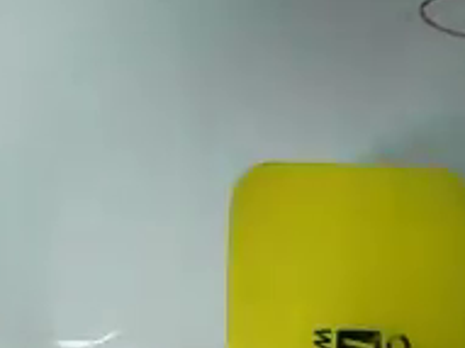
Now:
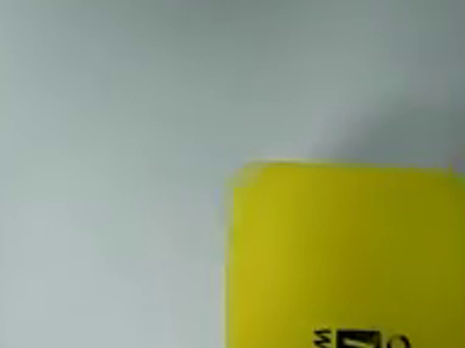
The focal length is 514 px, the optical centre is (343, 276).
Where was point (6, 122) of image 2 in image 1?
out of view
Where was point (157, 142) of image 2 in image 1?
[9, 285]
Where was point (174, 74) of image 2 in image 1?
[37, 229]
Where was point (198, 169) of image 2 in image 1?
[29, 325]
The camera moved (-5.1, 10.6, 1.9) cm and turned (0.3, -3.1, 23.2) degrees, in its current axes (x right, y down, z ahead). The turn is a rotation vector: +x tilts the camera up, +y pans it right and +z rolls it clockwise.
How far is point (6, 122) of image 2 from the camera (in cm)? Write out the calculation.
Same point in image 1: out of view, so can't triangulate
Depth by eye ≈ 17.5 cm
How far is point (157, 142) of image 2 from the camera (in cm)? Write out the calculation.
Same point in image 1: (9, 285)
Lens distortion: too large to triangulate
Depth by eye ≈ 17.1 cm
